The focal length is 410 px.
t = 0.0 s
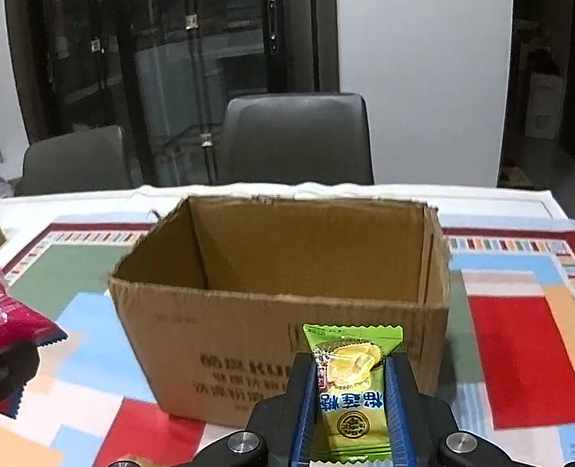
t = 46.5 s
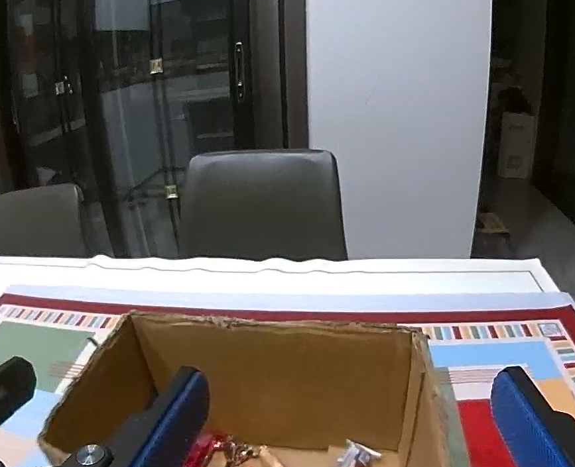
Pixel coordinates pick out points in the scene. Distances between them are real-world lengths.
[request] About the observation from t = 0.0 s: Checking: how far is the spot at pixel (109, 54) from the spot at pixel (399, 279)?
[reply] About 1.74 meters.
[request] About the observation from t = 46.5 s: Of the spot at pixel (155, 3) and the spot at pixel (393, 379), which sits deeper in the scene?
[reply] The spot at pixel (155, 3).
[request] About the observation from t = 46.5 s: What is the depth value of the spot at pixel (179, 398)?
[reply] About 0.10 meters.
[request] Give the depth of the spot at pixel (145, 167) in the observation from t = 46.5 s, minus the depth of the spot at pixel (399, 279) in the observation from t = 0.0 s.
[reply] 1.23 meters.
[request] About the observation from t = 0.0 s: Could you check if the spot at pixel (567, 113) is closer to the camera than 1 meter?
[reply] No.
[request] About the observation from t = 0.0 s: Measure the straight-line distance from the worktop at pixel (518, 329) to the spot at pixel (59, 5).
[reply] About 2.13 meters.
